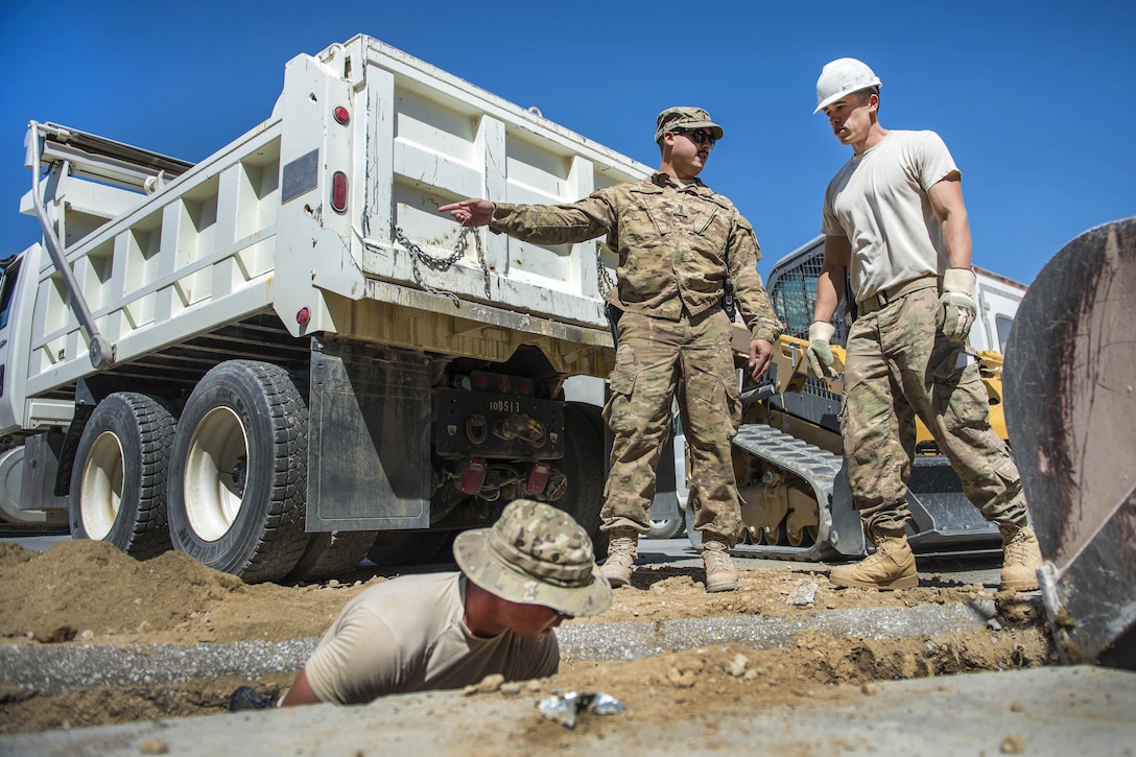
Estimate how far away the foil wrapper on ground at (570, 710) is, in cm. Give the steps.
Edge pixels: (540, 714), (622, 703)
Real span ≈ 16.9 cm
Span in the image = sqrt((622 - 540)^2 + (714 - 703)^2) = 83 px
Focal length ≈ 860 px
Distance from the camera = focal length * real span / span in the image = 860 * 16.9 / 83 = 175.1 cm
